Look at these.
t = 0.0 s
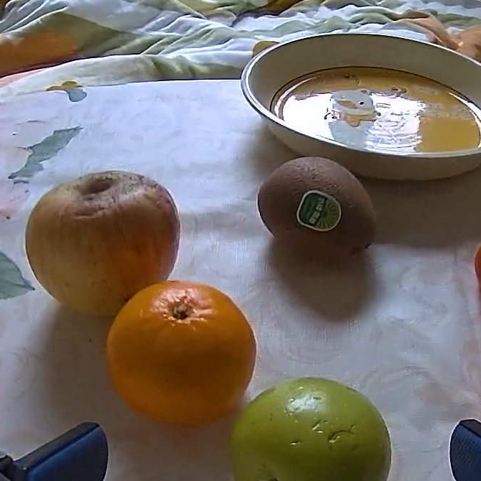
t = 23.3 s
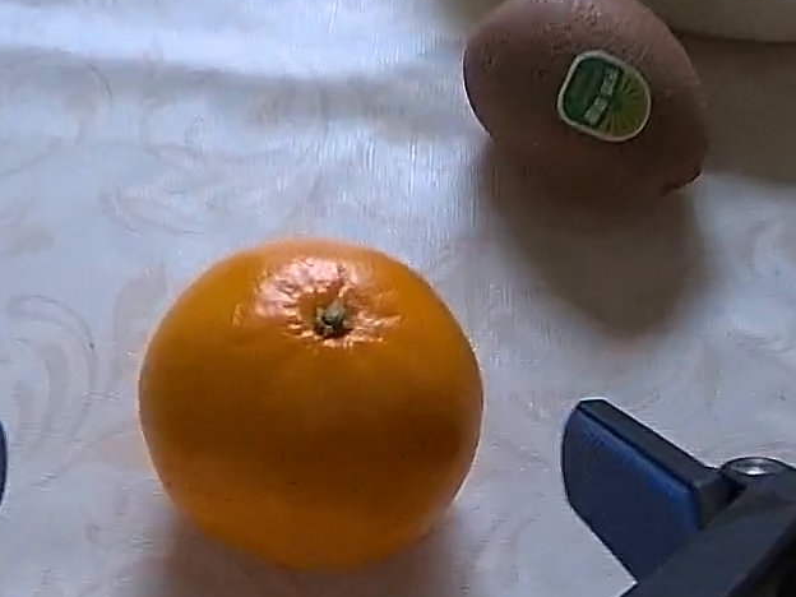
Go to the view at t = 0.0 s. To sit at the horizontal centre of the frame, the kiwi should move left.
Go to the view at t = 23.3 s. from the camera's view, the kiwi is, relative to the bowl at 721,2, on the left.
